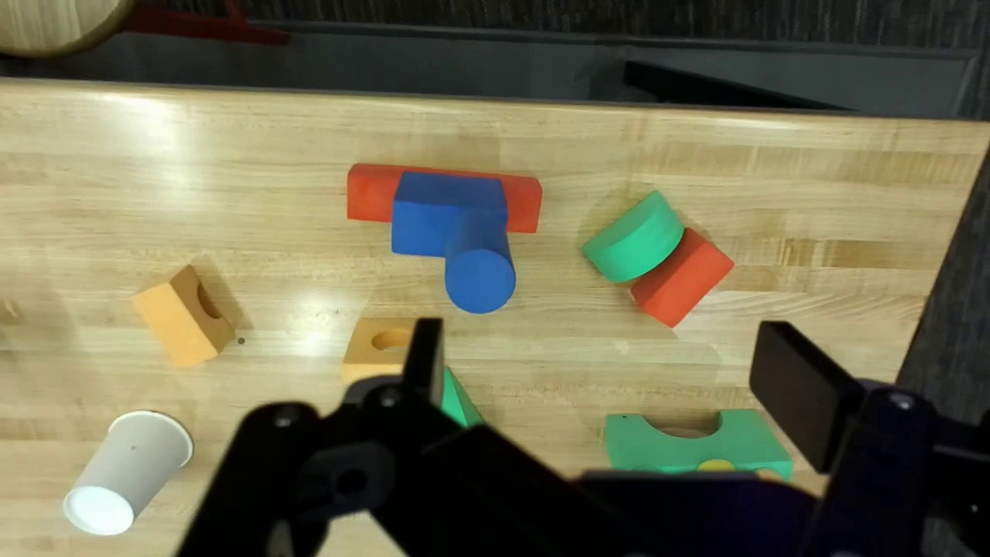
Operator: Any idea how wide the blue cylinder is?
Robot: 34 mm
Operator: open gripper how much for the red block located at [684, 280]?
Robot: 44 mm
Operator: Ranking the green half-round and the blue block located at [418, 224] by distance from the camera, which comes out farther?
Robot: The green half-round
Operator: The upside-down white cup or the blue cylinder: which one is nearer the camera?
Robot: The blue cylinder
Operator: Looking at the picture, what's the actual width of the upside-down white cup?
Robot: 66 mm
